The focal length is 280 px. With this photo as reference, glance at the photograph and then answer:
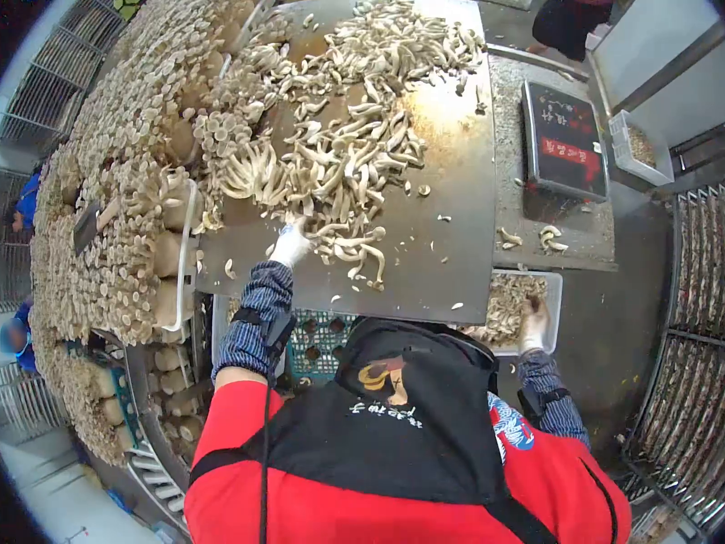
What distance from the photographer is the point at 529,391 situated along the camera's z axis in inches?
16.32

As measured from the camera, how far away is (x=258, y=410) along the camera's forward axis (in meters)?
0.27

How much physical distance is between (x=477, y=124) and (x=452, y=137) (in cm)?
8.6

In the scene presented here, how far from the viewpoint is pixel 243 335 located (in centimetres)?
40.1

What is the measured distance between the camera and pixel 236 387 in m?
0.32

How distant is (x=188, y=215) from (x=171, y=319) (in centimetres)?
33.2

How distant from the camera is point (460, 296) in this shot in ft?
2.10

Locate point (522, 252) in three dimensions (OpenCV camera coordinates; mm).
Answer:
(506, -63, 778)

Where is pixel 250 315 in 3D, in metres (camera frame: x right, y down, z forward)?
(-0.188, 0.071, 0.433)

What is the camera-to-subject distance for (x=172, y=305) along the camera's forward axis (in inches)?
28.13

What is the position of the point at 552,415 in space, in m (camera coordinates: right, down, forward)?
(0.332, 0.258, 0.358)

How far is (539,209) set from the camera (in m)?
0.75

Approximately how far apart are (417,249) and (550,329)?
99.5 cm

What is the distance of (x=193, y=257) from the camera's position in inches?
28.36

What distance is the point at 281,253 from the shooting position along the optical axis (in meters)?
0.54
